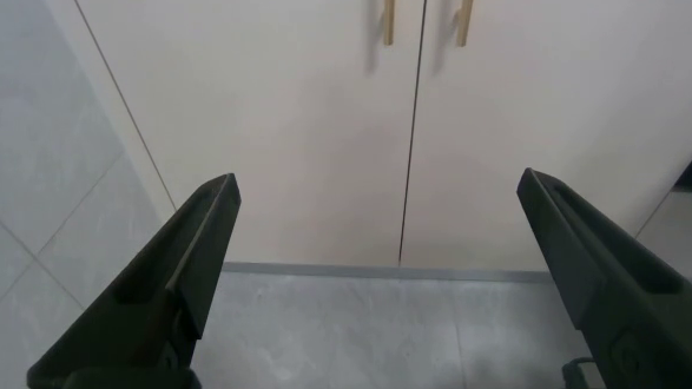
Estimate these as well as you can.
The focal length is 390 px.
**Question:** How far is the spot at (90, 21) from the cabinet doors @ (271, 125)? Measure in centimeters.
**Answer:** Somewhere around 23.2 cm.

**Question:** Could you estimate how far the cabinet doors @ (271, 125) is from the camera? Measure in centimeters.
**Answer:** Around 51.2 cm.

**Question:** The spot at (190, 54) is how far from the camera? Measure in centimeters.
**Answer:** Estimated at 45.2 cm.

